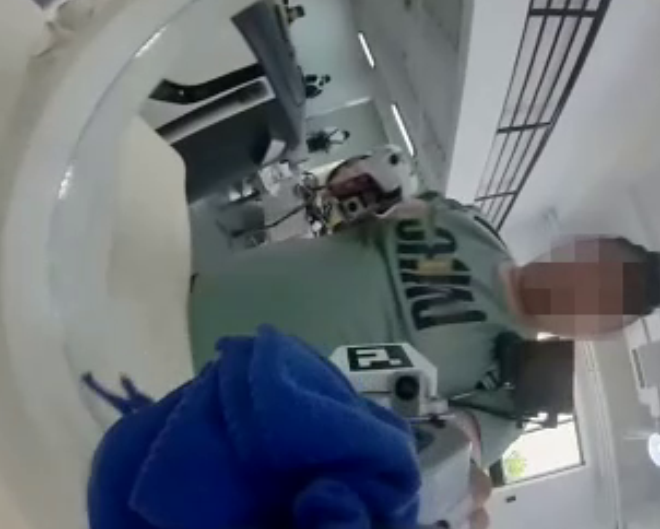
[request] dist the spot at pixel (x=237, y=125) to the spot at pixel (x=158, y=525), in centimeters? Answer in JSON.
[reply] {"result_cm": 95.4}
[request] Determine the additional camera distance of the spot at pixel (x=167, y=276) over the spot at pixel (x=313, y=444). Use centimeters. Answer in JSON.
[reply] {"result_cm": 46.1}
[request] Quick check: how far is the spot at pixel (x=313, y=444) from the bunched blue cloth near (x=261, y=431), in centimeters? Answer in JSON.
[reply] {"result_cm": 1.6}
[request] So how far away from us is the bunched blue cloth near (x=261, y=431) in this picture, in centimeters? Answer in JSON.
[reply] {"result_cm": 8.7}
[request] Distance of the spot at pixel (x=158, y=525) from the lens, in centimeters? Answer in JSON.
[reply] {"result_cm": 7.8}
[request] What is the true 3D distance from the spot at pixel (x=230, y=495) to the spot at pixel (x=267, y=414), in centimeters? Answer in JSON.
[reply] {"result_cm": 3.0}
